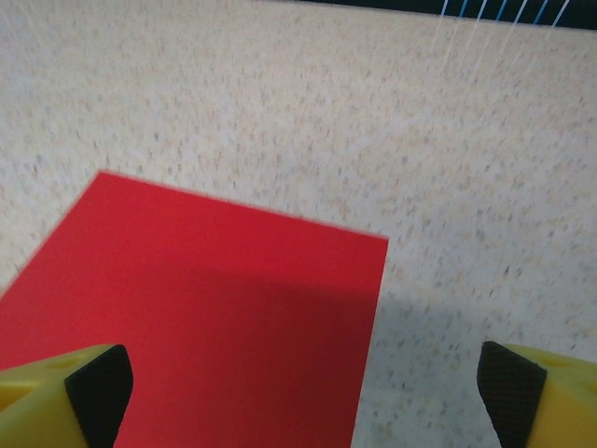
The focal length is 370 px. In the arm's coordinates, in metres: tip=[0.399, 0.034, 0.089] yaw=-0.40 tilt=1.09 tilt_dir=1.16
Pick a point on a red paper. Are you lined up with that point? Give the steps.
Red paper: at (239, 307)
Spot straight below the gripper: (301, 417)
Offset right in the picture ≈ -0.031 m
Offset up in the picture ≈ 0.051 m
Picture right, in the arm's axes = (cos(yaw), sin(yaw)) = (cos(-0.40), sin(-0.40)) = (0.921, -0.389)
Picture up, in the arm's axes = (-sin(yaw), cos(yaw)) = (0.389, 0.921)
Move = offset right * picture right + offset up * picture up = -0.031 * (0.921, -0.389) + 0.051 * (0.389, 0.921) = (-0.009, 0.059) m
New position = tip + move = (0.399, 0.034) + (-0.009, 0.059) = (0.390, 0.093) m
Distance to move = sqrt((-0.009)^2 + 0.059^2) = 0.060 m
Lined up (within 0.02 m)? 0.060 >= 0.02, so no
